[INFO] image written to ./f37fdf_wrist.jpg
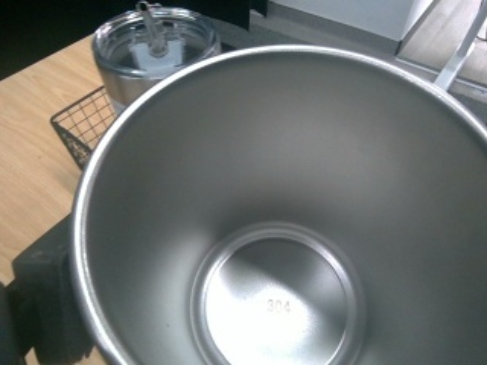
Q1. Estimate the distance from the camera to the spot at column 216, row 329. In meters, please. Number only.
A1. 0.106

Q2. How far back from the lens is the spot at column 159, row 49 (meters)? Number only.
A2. 0.226

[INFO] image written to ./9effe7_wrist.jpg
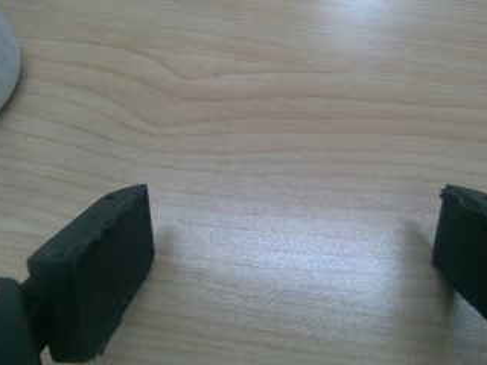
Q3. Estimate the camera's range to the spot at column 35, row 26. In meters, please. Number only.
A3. 0.157

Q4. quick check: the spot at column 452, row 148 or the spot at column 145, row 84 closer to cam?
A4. spot at column 452, row 148

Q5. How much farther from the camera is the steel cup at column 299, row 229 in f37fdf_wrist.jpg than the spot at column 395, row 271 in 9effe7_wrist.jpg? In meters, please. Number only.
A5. 0.029

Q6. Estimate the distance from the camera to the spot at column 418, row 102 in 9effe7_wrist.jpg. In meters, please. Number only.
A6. 0.126

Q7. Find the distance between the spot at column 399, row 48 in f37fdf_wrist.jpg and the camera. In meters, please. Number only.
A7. 1.634

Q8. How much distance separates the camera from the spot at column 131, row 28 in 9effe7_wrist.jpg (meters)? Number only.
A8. 0.154

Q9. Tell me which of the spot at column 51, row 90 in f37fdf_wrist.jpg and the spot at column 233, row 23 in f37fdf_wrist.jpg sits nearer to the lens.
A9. spot at column 51, row 90 in f37fdf_wrist.jpg

